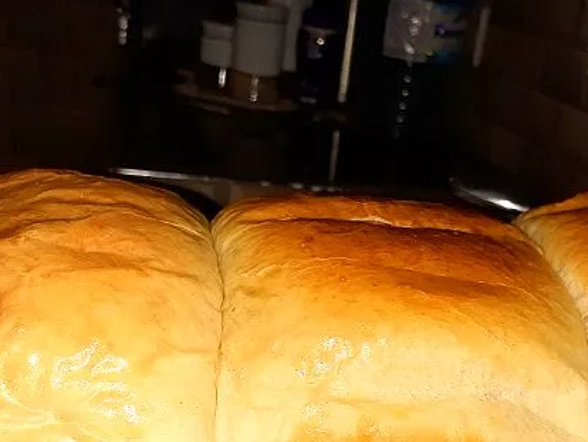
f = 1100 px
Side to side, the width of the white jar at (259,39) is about 0.08 meters.
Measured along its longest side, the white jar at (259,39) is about 0.12 meters.
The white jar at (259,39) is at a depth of 1.77 meters.
